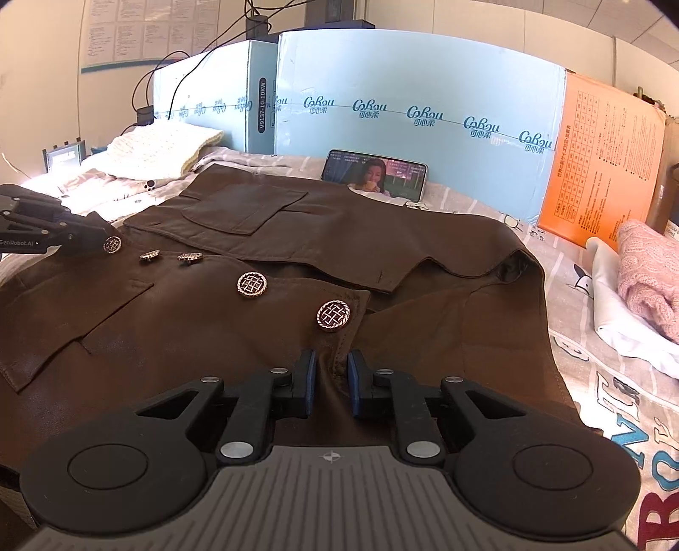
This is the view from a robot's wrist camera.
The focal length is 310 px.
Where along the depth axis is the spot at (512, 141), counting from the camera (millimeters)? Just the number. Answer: 384
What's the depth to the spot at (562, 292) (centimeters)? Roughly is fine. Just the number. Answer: 26
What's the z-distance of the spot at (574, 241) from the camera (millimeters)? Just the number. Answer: 425
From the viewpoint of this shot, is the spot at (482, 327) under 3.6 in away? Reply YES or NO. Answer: NO
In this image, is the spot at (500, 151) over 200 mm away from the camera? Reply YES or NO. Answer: YES
